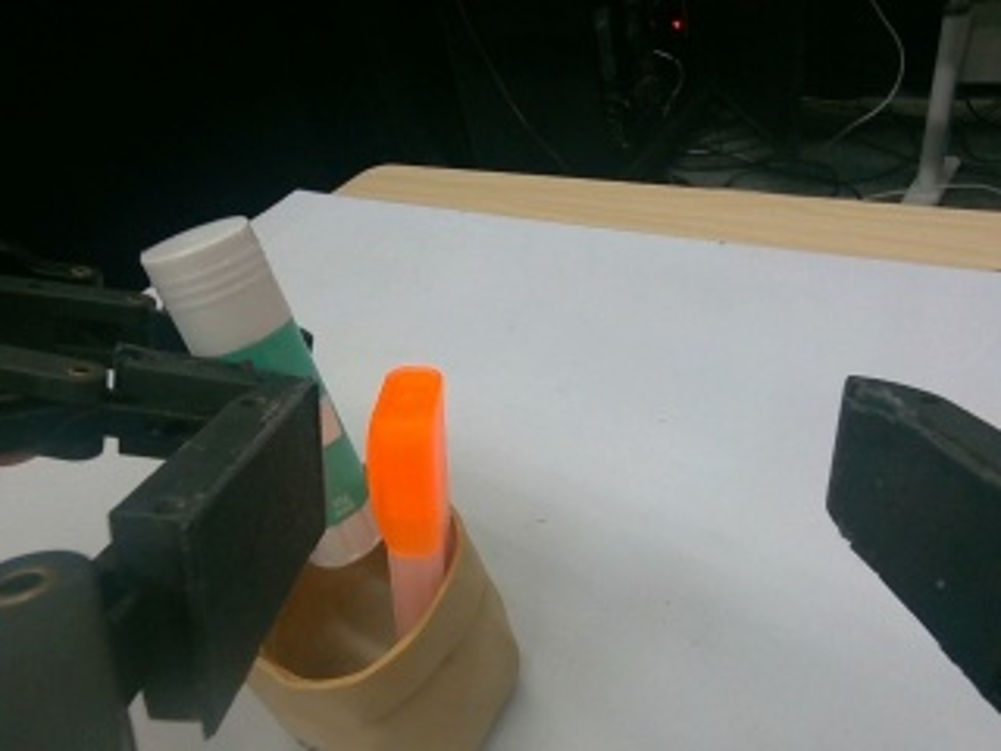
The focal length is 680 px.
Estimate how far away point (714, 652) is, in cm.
21.7
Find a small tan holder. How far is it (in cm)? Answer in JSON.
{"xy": [351, 696], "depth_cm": 15.4}
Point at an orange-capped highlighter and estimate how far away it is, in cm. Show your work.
Pixel: (408, 436)
Edge pixels: (372, 503), (447, 499)
Apparent span = √((447 − 372)² + (503 − 499)²) = 75 px
Actual span ≈ 1.7 cm
Depth = focal length × actual span / apparent span = 680 × 1.7 / 75 = 15.4 cm
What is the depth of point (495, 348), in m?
0.366
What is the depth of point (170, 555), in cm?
6.2
